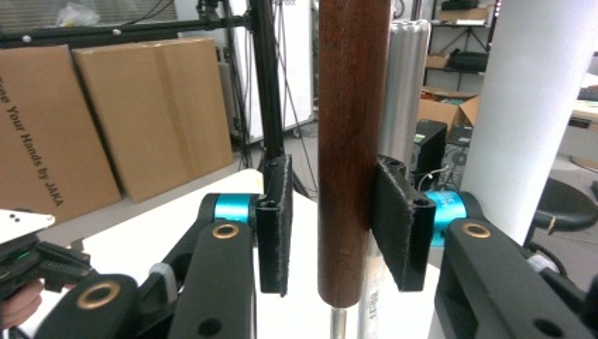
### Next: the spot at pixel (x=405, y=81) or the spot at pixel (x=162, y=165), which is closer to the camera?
spot at pixel (x=405, y=81)

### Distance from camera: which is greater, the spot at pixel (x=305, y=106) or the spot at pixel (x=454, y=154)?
spot at pixel (x=305, y=106)

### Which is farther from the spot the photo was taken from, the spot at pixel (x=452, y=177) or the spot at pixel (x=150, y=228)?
spot at pixel (x=452, y=177)

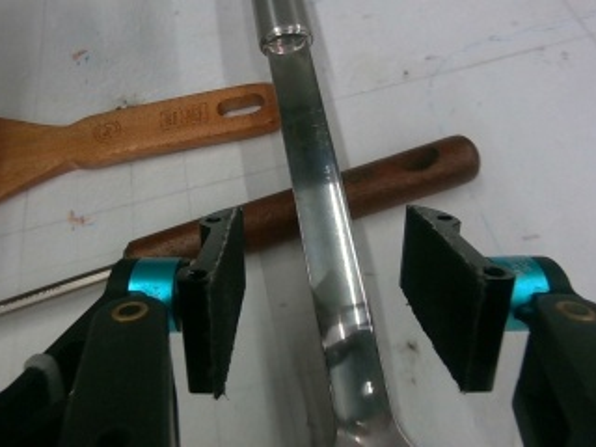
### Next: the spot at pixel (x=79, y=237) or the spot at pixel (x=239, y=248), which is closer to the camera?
spot at pixel (x=239, y=248)

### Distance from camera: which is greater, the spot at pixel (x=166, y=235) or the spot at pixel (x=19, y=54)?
spot at pixel (x=19, y=54)

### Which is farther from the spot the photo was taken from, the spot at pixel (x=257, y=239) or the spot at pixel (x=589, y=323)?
spot at pixel (x=257, y=239)

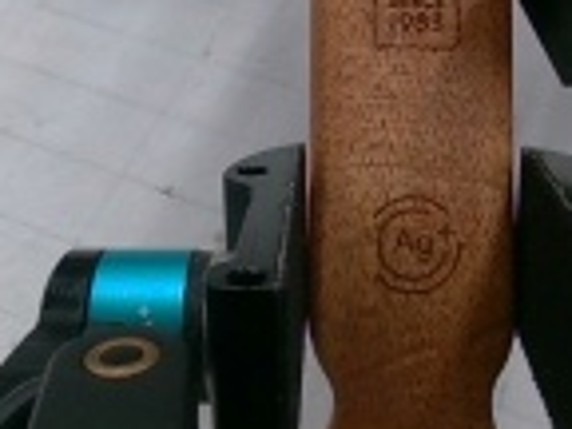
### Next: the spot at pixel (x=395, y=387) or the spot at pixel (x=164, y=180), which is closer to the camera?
spot at pixel (x=395, y=387)

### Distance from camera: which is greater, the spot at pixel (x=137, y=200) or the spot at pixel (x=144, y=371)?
spot at pixel (x=137, y=200)

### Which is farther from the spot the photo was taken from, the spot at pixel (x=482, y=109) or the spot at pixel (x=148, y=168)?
spot at pixel (x=148, y=168)

